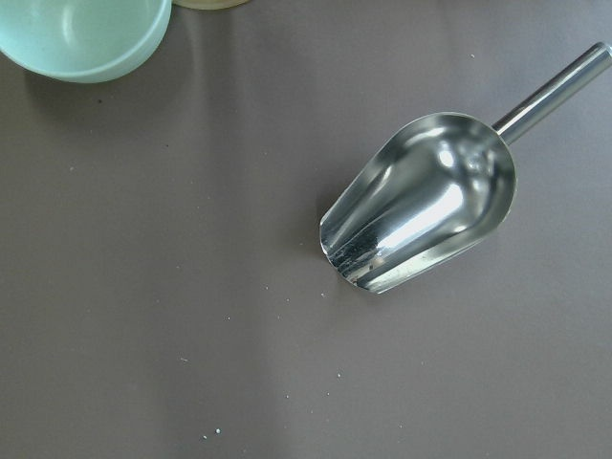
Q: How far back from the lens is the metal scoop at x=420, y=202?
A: 12.8 inches
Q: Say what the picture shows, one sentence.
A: A metal scoop rests on a dull brownish-grey surface, with a light green bowl partly visible at the upper left.
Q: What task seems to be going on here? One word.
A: Scooping
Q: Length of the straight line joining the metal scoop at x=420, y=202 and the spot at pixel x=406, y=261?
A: 1.8 inches
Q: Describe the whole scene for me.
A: A shiny metal scoop with a cylindrical handle lies on a plain grey-brown surface. Part of a pale mint-green bowl shows in the top left corner, with the edge of a beige item beside it. A few small crumbs are scattered on the surface.
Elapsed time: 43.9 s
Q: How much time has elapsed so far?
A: 43.9 s have elapsed.
